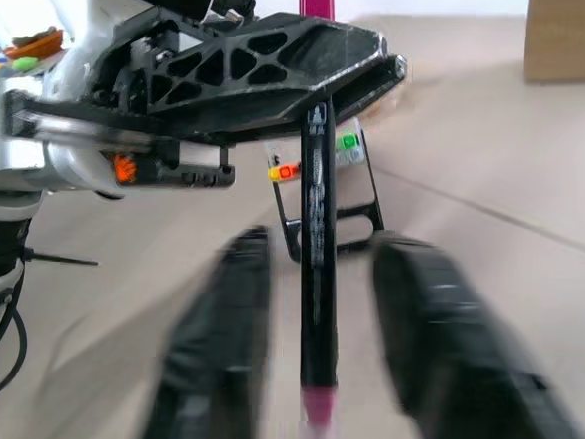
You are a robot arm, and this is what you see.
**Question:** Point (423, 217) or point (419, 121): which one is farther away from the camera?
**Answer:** It would be point (419, 121).

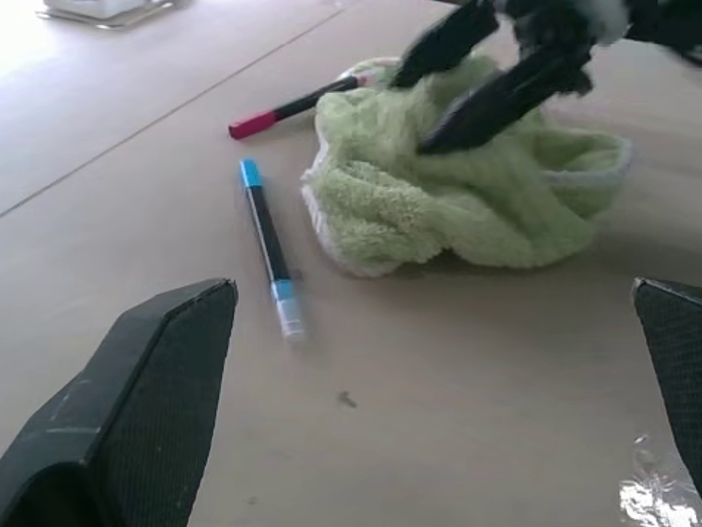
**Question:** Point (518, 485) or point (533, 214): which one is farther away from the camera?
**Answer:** It would be point (533, 214).

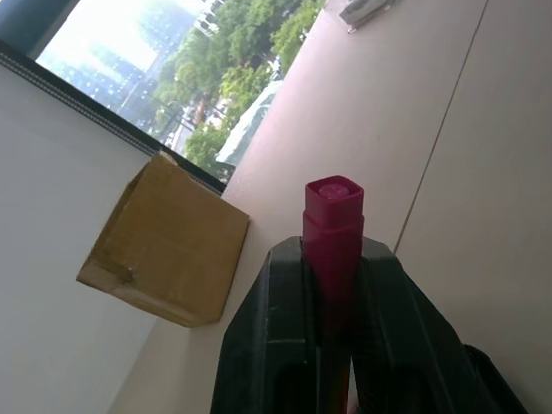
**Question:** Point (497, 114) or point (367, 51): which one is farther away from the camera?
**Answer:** It would be point (367, 51).

